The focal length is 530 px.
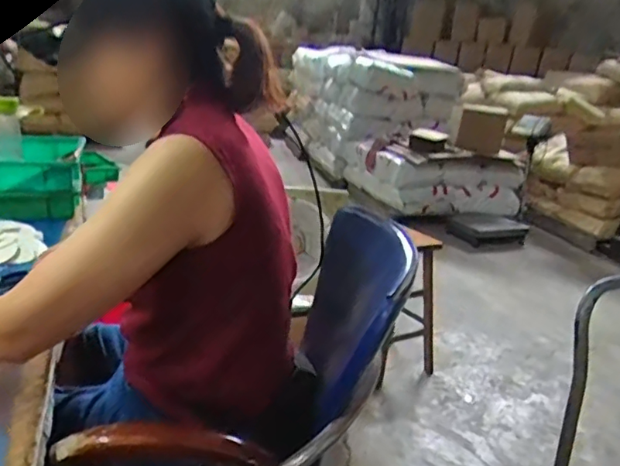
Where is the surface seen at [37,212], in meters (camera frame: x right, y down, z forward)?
(-0.658, -0.049, 1.280)

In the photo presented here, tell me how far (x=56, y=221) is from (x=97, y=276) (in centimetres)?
76.7

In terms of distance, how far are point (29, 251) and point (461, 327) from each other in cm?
190.8

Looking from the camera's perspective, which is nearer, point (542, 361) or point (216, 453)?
point (216, 453)

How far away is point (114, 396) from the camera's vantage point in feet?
2.70

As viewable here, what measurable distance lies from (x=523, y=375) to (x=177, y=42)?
184.2 cm

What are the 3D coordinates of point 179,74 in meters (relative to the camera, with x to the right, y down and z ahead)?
(-0.184, -0.223, 0.751)

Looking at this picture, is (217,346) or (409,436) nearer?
(217,346)

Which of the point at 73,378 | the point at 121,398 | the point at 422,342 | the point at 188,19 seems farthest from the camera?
the point at 422,342

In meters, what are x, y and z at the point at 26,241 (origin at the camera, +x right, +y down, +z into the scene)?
(-0.587, 0.017, 1.096)

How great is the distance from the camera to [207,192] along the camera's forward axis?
2.129ft

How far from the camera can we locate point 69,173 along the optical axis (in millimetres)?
1309

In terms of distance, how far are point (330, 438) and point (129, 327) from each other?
34.0 cm

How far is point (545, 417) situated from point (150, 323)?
1.58 metres

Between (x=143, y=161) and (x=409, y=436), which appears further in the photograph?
(x=409, y=436)

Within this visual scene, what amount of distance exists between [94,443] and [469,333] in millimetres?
2039

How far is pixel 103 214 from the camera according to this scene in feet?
2.06

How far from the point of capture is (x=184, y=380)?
0.86m

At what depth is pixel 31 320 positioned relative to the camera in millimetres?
597

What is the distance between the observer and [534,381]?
2.03 m

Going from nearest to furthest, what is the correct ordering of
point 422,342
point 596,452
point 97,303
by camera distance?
point 97,303, point 596,452, point 422,342

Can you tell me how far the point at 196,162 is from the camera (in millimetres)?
639

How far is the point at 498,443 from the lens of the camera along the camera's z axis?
1688 millimetres
